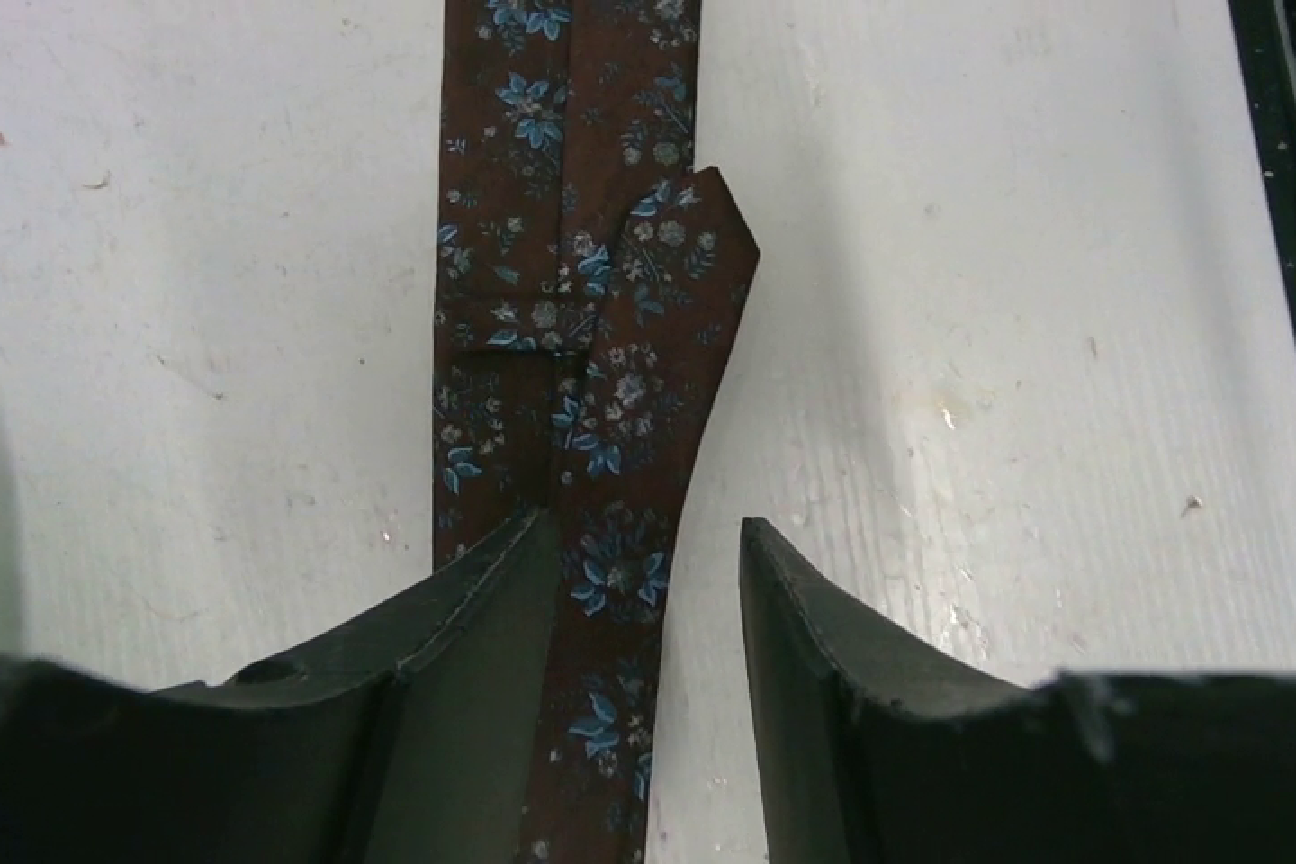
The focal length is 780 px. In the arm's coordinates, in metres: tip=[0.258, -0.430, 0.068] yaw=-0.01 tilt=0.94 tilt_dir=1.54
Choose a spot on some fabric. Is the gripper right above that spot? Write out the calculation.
Fabric: at (598, 256)
Spot straight below the gripper: (646, 519)
Gap right in the image ≈ -0.013 m
Gap up in the image ≈ 0.067 m
Image right, in the arm's axes = (cos(yaw), sin(yaw)) = (cos(-0.01), sin(-0.01)) = (1.000, -0.010)
Image up, in the arm's axes = (-sin(yaw), cos(yaw)) = (0.010, 1.000)
Move = gap right * image right + gap up * image up = -0.013 * (1.000, -0.010) + 0.067 * (0.010, 1.000) = (-0.012, 0.067) m
New position = tip + move = (0.258, -0.430) + (-0.012, 0.067) = (0.246, -0.363) m
Length of the move = sqrt((-0.012)^2 + 0.067^2) = 0.068 m
Lined up (within 0.02 m)? 0.068 >= 0.02, so no
